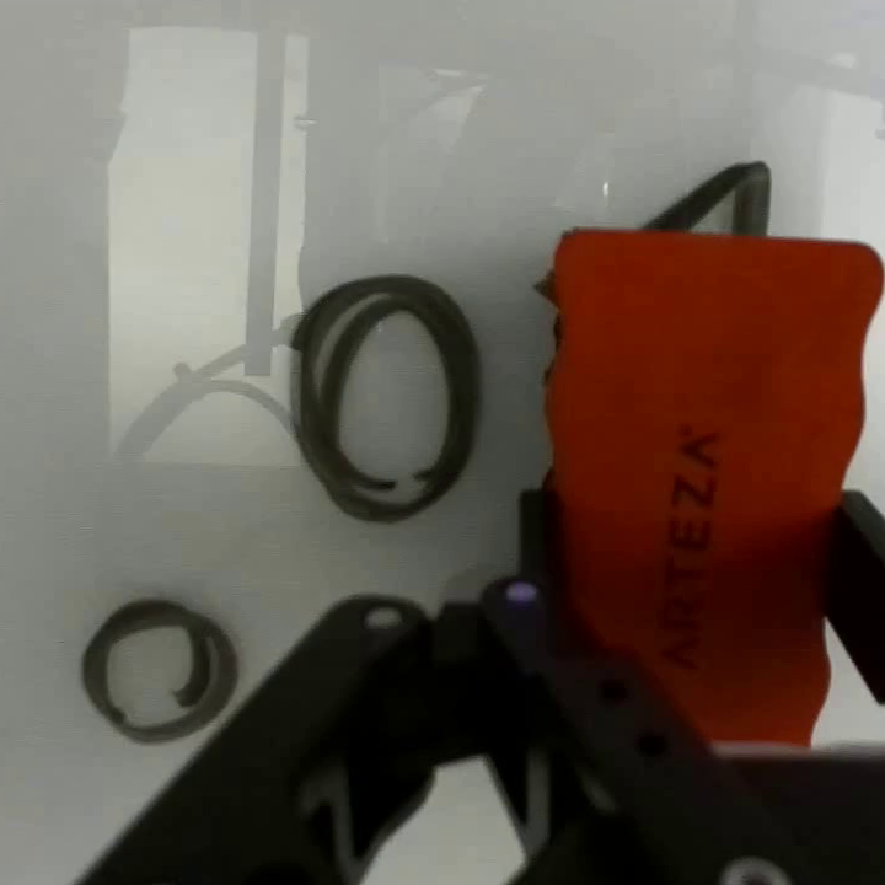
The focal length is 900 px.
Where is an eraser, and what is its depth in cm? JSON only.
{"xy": [727, 407], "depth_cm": 15.2}
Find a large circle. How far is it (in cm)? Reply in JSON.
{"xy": [464, 381], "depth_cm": 19.2}
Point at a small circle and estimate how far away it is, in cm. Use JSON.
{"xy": [96, 674], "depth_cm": 20.0}
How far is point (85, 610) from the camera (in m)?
0.198
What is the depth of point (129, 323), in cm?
18.8
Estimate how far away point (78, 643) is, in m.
0.200
